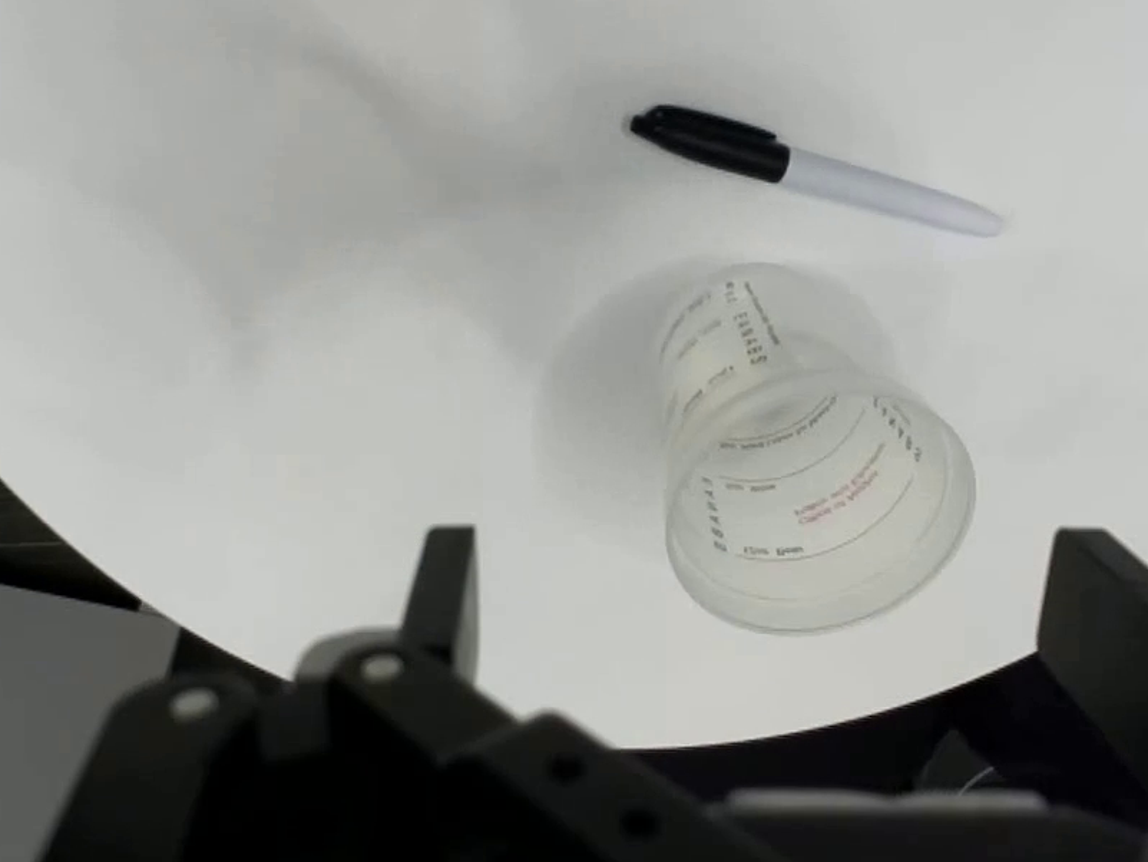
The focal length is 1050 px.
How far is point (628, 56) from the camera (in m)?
0.341
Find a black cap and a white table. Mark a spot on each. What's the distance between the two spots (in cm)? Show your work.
Black cap: pixel (715, 142), depth ≈ 35.1 cm
White table: pixel (138, 357), depth ≈ 38.5 cm
Offset across the image ≈ 21.8 cm
Depth offset = 38.5 - 35.1 = 3.4 cm
Distance = √(offset across the image² + depth offset²) = √(21.8² + 3.4²) = 22.1 cm
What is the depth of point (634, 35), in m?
0.338
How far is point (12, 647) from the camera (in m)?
1.149
